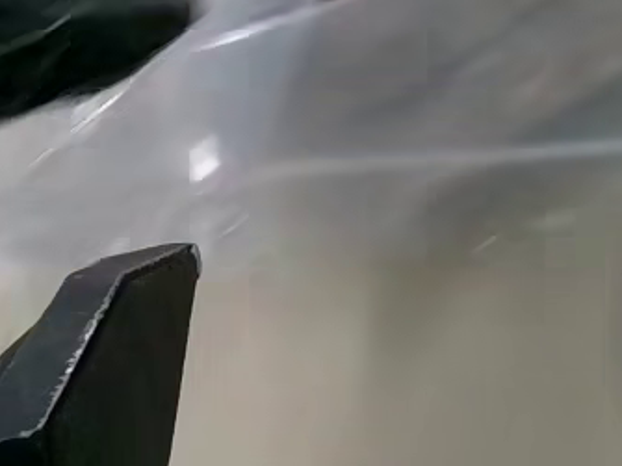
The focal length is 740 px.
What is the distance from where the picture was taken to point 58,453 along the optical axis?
60 millimetres

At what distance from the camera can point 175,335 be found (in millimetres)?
91

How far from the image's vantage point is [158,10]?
4.71 inches

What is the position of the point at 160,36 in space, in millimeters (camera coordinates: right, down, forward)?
(-24, -32, 123)

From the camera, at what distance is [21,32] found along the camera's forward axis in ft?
0.402

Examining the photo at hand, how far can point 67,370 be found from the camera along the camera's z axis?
64mm

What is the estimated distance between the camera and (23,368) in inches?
2.57

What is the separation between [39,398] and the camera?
6.2 centimetres

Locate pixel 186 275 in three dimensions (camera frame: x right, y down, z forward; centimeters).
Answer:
(-1.6, 0.6, 9.8)

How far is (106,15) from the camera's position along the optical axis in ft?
0.392

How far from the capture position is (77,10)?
12.0 centimetres
